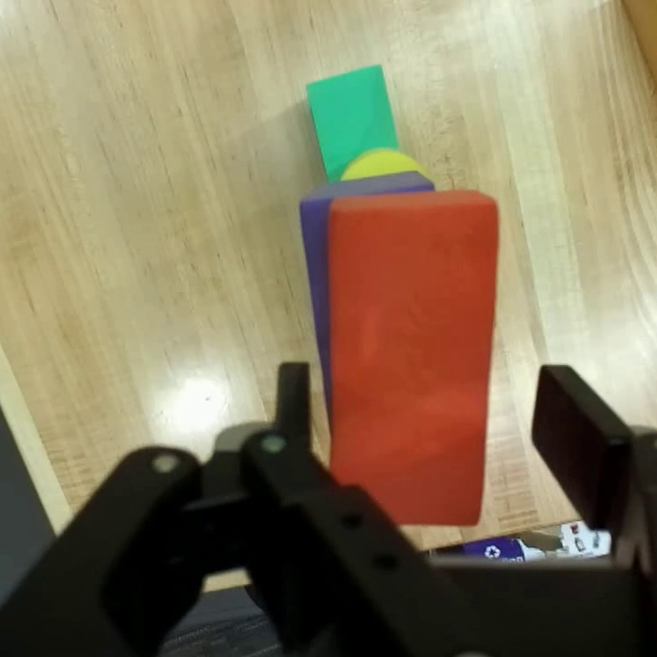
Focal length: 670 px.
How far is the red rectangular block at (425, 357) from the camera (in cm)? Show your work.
True span: about 3.5 cm
Endpoints: (331, 357), (490, 357)
Span in the image = 490 - 331 = 159 px
Depth = focal length * true span / span in the image = 670 * 3.5 / 159 = 14.7 cm
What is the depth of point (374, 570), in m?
0.084
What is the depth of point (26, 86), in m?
0.402
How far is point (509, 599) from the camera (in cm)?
8.8
